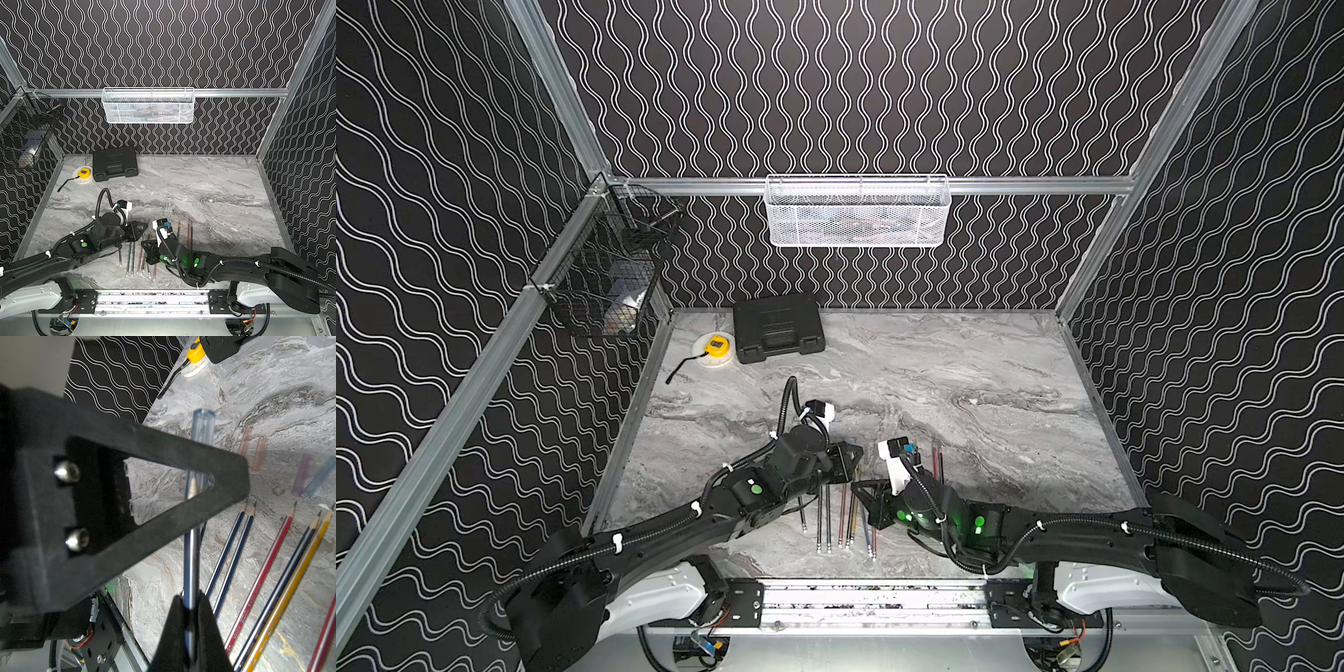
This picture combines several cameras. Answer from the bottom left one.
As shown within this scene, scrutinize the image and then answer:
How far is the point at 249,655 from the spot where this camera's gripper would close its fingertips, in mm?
123

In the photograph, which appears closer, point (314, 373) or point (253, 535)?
point (253, 535)

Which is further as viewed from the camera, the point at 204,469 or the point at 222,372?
the point at 222,372

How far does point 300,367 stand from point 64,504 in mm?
355

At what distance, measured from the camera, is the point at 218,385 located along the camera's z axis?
0.388 metres

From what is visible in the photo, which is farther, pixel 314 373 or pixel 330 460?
pixel 314 373

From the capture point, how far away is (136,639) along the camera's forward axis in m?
0.278

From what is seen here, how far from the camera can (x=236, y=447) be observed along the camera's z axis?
281 millimetres

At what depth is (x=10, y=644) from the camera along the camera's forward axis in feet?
0.832

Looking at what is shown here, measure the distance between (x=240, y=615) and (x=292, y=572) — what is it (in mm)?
66

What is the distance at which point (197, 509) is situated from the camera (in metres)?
0.067

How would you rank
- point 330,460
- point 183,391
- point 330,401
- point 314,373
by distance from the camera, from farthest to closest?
point 183,391 > point 314,373 > point 330,401 > point 330,460

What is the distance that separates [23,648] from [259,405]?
1.474ft

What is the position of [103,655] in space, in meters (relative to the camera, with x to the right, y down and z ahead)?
(-0.090, 0.204, 0.293)

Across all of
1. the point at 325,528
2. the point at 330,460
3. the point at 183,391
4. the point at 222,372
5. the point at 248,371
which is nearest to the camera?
the point at 325,528

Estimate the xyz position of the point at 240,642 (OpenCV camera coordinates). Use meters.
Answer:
(0.071, 0.127, 0.178)

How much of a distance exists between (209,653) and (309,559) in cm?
15.6

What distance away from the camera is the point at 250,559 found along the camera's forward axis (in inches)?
7.94

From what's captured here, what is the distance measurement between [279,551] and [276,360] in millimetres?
306

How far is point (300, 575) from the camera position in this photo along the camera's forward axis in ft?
0.527

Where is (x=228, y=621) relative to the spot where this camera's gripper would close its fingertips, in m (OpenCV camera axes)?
(0.050, 0.067, 0.099)

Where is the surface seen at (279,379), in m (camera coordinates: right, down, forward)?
(0.178, -0.186, 0.274)

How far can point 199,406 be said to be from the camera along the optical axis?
0.403m

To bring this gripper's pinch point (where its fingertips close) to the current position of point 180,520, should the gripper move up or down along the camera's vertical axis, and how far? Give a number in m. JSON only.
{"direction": "up", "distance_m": 0.044}

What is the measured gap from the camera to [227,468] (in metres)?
0.070

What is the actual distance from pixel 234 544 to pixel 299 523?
0.075 metres

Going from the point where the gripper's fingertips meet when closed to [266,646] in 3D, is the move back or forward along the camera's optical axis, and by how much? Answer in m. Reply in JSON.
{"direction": "forward", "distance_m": 0.067}
